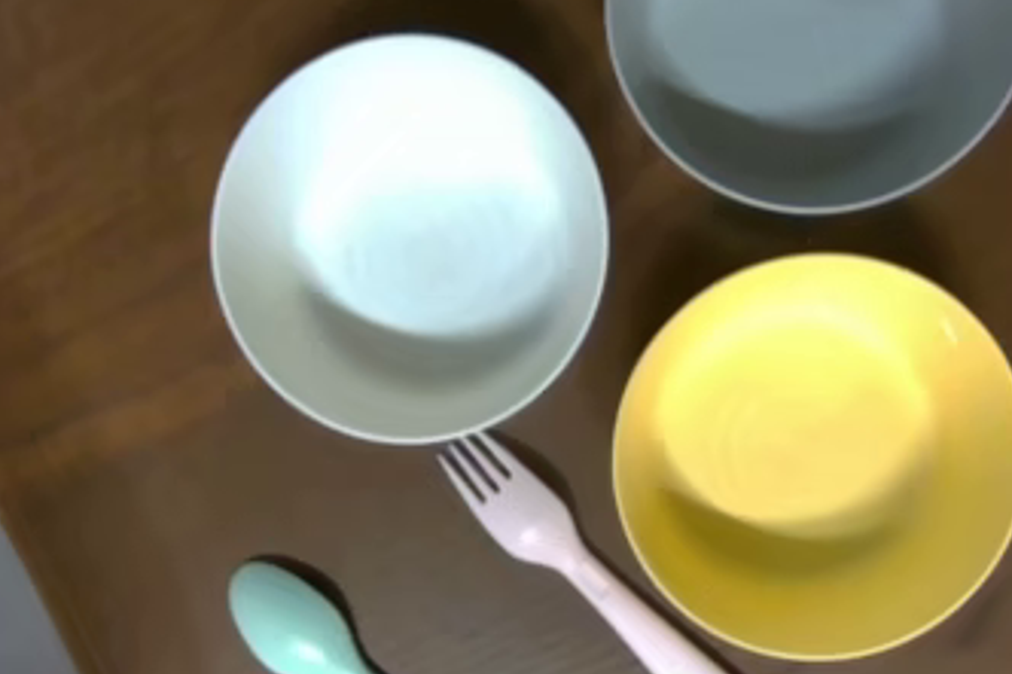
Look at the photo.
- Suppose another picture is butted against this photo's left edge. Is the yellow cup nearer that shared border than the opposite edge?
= no
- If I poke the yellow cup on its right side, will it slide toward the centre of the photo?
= yes
